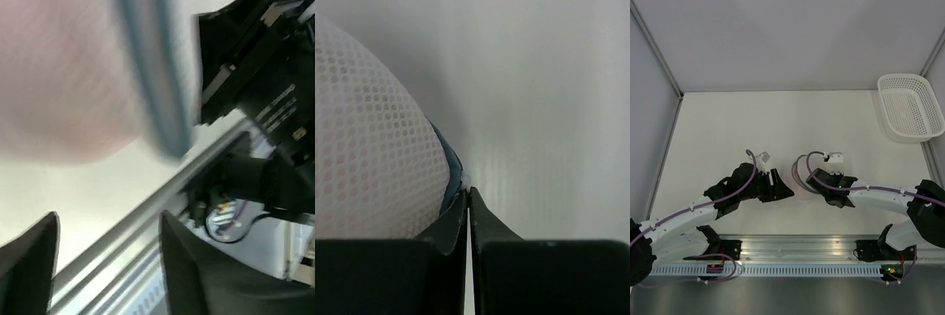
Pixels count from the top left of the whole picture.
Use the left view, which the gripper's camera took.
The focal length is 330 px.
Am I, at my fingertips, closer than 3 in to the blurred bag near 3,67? No
